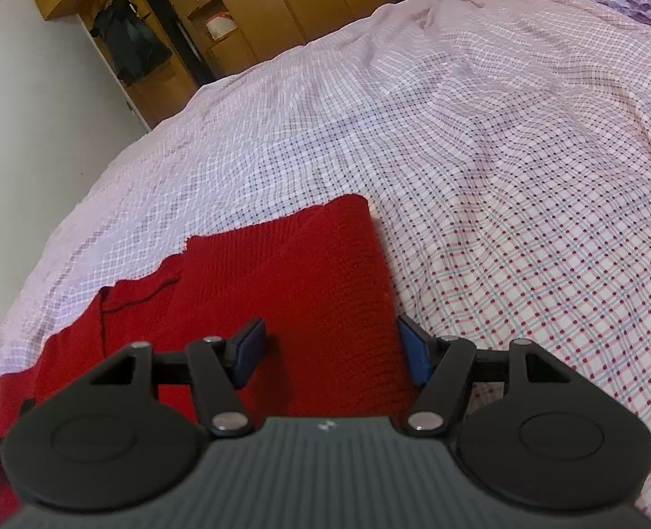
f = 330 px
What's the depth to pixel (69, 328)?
Depth: 30.8 cm.

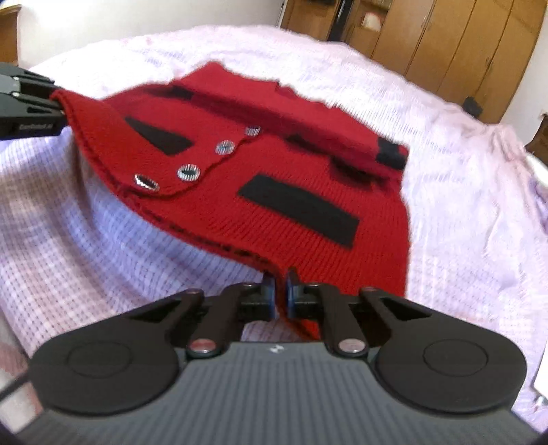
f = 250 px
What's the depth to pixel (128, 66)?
Depth: 45.6 cm.

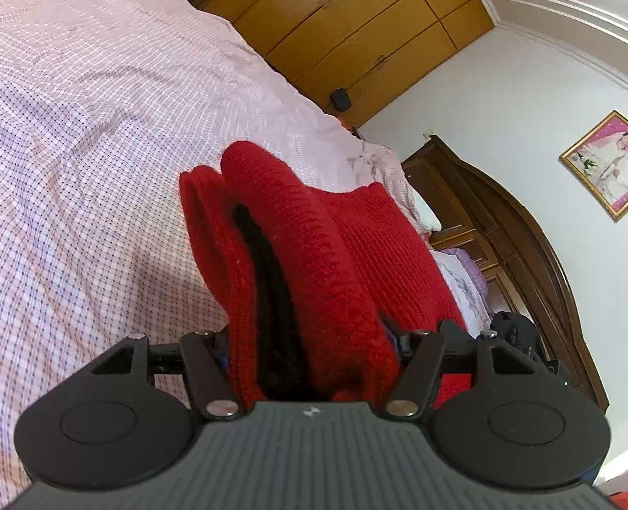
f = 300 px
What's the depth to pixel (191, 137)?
Depth: 46.2 cm.

